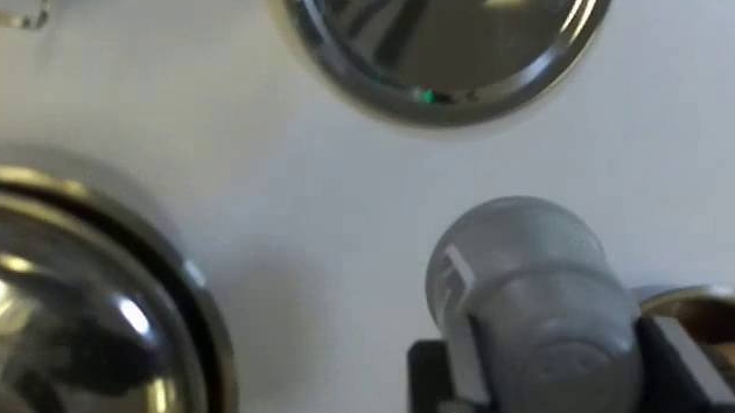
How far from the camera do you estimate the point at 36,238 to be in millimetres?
156

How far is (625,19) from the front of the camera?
0.25 metres

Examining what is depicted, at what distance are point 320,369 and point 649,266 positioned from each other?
4.28 inches

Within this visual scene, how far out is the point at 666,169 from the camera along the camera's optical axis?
26.4cm

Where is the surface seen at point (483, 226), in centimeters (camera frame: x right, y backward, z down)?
(2.6, -18.8, 0.5)

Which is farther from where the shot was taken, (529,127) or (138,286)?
(529,127)

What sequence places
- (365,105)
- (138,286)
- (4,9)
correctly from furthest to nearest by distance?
(365,105)
(4,9)
(138,286)

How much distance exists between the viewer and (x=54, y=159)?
22.2 centimetres

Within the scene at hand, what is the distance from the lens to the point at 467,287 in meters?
0.17

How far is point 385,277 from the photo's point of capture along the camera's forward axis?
9.75 inches

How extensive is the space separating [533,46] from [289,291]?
0.10 m

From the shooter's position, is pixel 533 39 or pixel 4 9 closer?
pixel 4 9

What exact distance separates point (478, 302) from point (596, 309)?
0.02 m

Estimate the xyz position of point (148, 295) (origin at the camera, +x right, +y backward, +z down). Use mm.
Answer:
(-41, -163, 17)

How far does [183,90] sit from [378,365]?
3.75 inches

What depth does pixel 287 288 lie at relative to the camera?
24.1 cm

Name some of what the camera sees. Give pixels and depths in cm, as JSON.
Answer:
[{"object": "grey bottle", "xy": [530, 286], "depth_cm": 16.0}]

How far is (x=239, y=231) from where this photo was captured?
0.24 m
